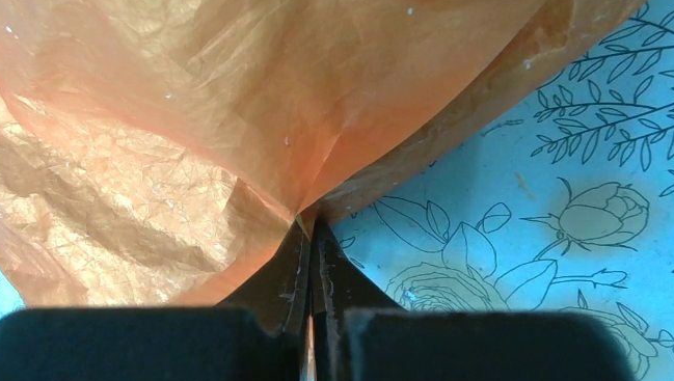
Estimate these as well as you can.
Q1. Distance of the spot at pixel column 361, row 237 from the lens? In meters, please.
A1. 0.146m.

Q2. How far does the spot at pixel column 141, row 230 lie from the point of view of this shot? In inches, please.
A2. 7.2in.

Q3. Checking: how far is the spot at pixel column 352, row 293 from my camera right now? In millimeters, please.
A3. 86mm.

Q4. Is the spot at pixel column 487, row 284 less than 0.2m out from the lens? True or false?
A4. True.

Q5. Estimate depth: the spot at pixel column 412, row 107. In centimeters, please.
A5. 11.7cm.

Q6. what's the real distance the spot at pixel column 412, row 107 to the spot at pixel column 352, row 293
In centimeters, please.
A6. 5.4cm.

